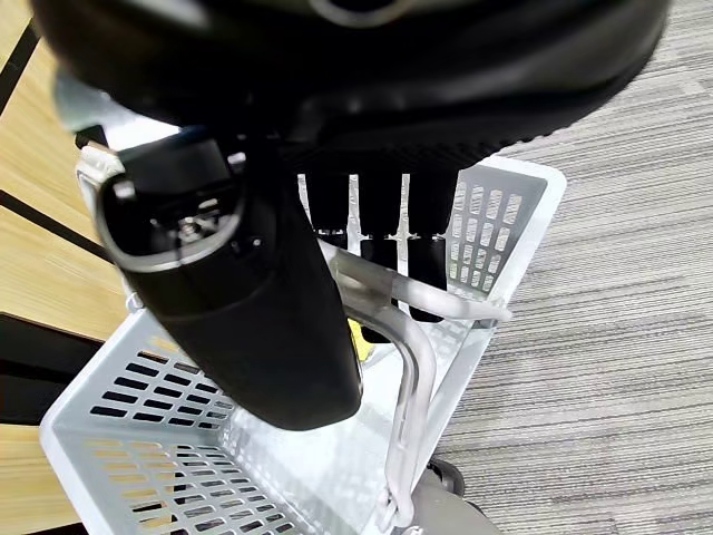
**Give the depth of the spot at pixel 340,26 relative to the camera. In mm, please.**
Roughly 41 mm

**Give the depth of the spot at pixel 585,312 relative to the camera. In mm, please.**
Roughly 572 mm

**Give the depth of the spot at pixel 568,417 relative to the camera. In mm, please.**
Roughly 517 mm

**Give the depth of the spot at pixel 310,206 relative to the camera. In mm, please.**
Roughly 123 mm

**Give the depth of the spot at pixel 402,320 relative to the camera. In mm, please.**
Roughly 108 mm

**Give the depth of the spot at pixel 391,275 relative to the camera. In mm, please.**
Roughly 106 mm

